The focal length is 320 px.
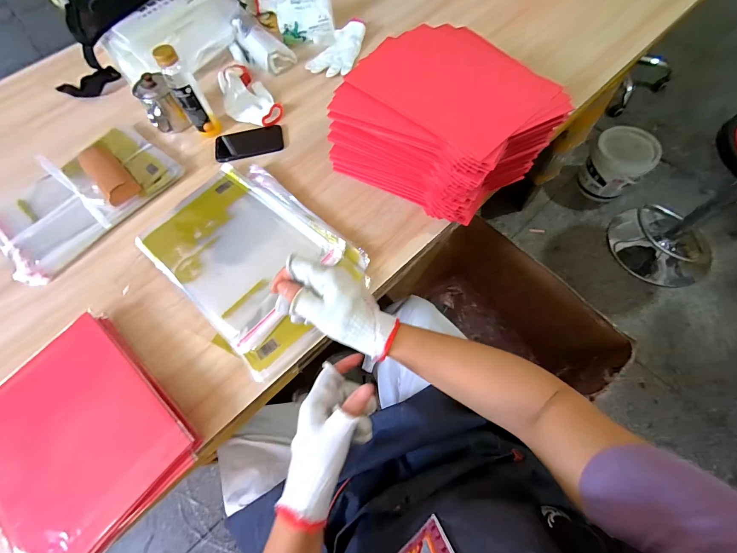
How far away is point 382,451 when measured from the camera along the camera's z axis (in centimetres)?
47.9

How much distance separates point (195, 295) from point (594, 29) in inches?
44.04

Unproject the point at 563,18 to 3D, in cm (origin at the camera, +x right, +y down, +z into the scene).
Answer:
(51.8, -68.5, 85.7)

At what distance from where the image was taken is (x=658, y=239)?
4.556 feet

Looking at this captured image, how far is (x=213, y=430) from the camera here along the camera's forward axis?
469 millimetres

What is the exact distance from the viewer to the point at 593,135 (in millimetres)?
1570

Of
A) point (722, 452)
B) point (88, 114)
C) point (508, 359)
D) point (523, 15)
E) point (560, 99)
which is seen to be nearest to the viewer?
point (508, 359)

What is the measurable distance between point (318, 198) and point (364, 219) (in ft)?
0.35

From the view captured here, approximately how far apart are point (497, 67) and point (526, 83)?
2.51 inches

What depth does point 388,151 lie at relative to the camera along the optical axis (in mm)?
569

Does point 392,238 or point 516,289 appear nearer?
point 392,238

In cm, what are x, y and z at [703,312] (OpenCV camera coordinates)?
(135.1, 14.7, 130.0)

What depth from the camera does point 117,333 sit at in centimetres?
52.8

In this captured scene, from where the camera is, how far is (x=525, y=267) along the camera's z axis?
3.203 feet

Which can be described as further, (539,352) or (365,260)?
(539,352)

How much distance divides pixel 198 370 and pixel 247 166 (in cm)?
40.8

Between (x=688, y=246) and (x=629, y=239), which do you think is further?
(x=629, y=239)

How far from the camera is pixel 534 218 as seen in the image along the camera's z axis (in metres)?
1.58

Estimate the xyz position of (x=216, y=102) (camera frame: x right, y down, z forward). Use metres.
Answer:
(-0.370, -0.425, 0.788)

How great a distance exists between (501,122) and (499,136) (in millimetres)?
49

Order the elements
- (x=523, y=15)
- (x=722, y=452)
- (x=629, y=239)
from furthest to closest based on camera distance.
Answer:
(x=629, y=239)
(x=722, y=452)
(x=523, y=15)

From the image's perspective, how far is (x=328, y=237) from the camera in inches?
22.72

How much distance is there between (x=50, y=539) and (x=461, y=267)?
118.3 cm
